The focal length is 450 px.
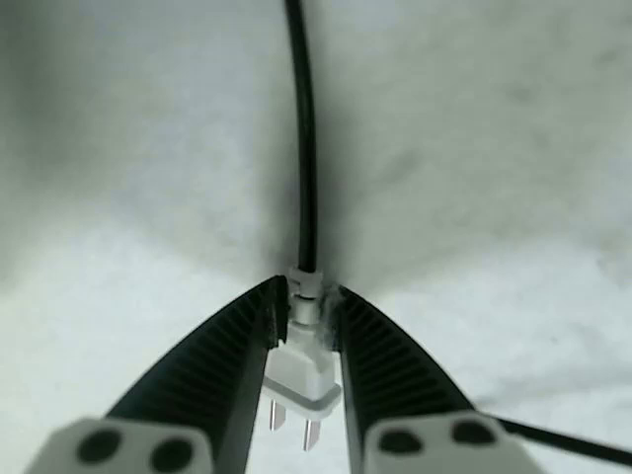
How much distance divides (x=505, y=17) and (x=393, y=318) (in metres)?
0.087

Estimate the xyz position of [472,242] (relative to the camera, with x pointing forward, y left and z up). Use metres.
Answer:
(0.129, -0.047, -0.003)

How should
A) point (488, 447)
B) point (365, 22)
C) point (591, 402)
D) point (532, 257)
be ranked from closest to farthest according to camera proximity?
point (488, 447) < point (365, 22) < point (532, 257) < point (591, 402)

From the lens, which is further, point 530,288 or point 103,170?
point 530,288

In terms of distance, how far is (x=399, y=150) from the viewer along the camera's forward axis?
0.378 ft

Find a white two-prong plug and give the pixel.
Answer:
(300, 369)

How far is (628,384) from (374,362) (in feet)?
0.375

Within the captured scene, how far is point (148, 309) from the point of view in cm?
13.2

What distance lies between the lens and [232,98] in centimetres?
10.7

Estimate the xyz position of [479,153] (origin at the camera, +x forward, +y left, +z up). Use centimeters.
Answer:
(11.7, -4.4, 2.0)

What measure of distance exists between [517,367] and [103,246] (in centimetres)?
13.6

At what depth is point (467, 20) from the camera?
0.334 ft

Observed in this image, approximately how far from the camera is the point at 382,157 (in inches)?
4.56

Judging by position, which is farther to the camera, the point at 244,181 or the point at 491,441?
the point at 244,181

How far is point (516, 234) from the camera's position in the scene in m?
0.128

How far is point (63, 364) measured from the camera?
141mm

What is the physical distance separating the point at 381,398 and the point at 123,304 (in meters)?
0.081

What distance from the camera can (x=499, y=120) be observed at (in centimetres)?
11.3
